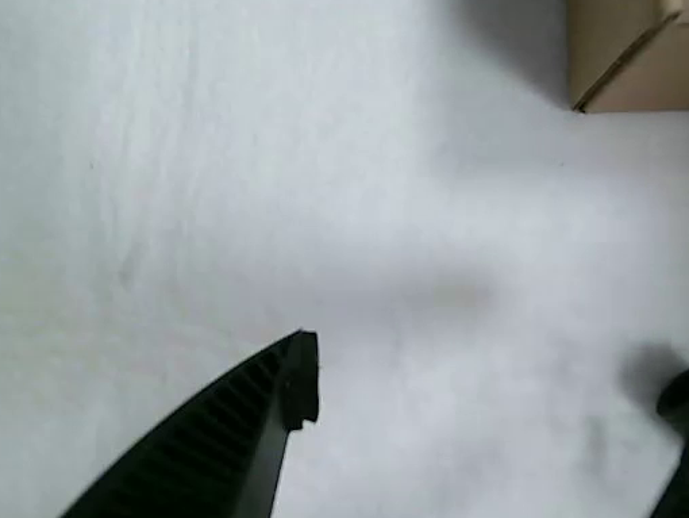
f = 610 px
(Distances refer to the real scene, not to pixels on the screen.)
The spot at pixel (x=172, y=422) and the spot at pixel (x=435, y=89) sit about 114mm from each other.
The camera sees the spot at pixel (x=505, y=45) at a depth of 170mm.
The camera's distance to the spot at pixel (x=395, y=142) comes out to 168mm.
